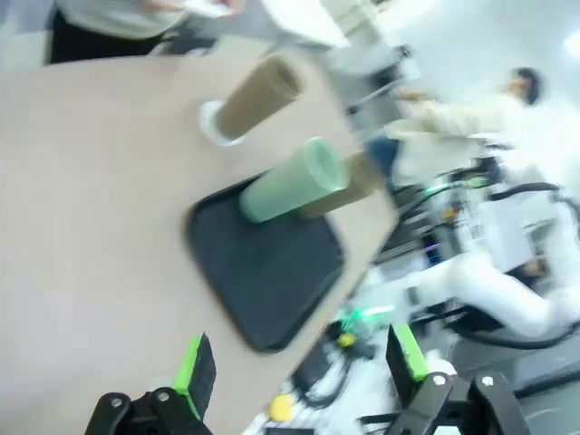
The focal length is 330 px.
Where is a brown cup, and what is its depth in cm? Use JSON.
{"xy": [273, 85], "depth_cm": 46.3}
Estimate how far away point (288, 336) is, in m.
0.511
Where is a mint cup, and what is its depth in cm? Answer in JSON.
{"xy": [313, 172], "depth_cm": 44.5}
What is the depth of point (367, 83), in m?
4.275
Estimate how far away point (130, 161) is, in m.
0.419
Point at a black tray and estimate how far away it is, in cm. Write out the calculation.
Location: (270, 271)
Endpoints: (227, 189), (308, 315)
Apparent size = √((308 − 227)² + (315 − 189)²) = 150 px
Physical size ≈ 26.2 cm
Depth = focal length × physical size / apparent size = 330 × 26.2 / 150 = 57.6 cm
